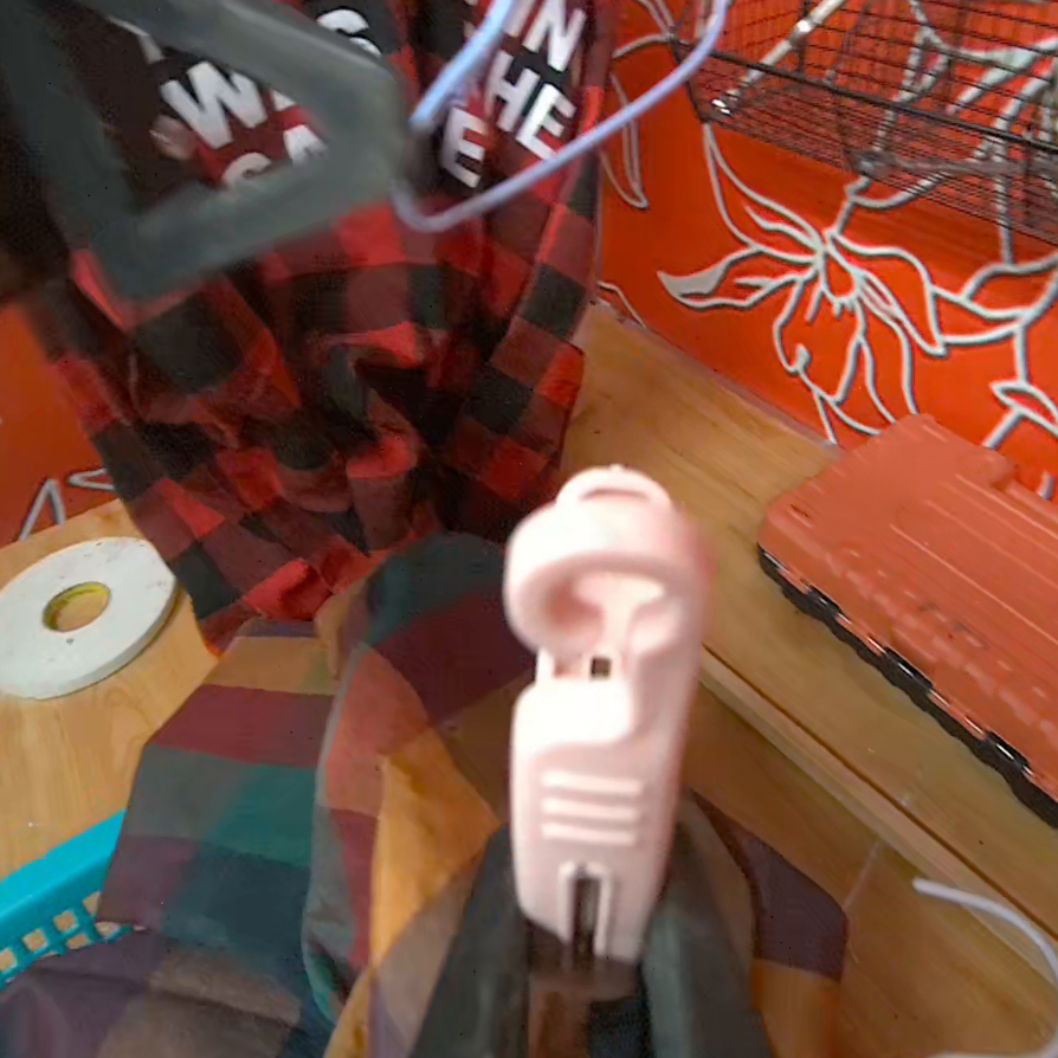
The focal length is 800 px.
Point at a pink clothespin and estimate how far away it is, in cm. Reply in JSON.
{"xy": [586, 898], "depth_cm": 7.8}
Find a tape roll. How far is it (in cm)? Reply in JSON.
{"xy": [34, 662], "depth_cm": 51.3}
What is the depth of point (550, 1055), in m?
0.06
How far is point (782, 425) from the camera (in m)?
0.72
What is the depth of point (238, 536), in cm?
45.7
